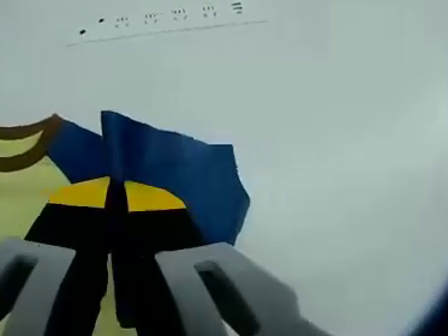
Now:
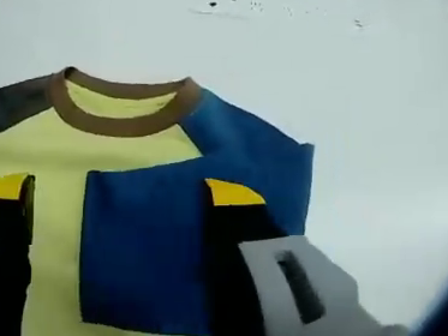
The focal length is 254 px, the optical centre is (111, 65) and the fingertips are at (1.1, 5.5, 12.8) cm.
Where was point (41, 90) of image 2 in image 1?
out of view
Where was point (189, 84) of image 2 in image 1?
[53, 120]
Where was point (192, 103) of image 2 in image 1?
[53, 136]
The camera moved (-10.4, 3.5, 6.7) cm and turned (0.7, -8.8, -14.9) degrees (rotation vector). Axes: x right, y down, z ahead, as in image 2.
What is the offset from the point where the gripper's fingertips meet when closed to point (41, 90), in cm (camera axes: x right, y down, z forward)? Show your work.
Same point in image 1: out of view, so can't triangulate
Depth ≈ 25.5 cm
Right of the camera ≈ -7.3 cm
Down from the camera ≈ 2.6 cm
Offset = (right, down, depth) − fingertips = (-7.3, 2.6, 25.5) − (1.1, 5.5, 12.8) = (-8.4, -2.9, 12.7) cm
Between the fingers? no
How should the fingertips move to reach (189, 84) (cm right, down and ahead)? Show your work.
Same point in image 1: (53, 120)
Lens distortion: small
With the camera's turn undone = (53, 120) rotated by (-0.7, 8.8, 14.9) degrees = (80, 110)
Shift in x = 80 − 189 = -109 px
Pixels from centre = 80 − 111 = -31 px
Depth = (focal length × move right − pixels from centre × move ahead) ÷ shift = (254 × (-10.4) − (-31) × 6.7) ÷ (-109) = (-2641.6 − (-207.7)) ÷ (-109) = -2433.9 ÷ (-109) = 22.3 cm
Right of the camera ≈ 7.0 cm
Down from the camera ≈ 1.7 cm
Offset = (right, down, depth) − fingertips = (7.0, 1.7, 22.3) − (1.1, 5.5, 12.8) = (5.9, -3.8, 9.5) cm
Between the fingers? no
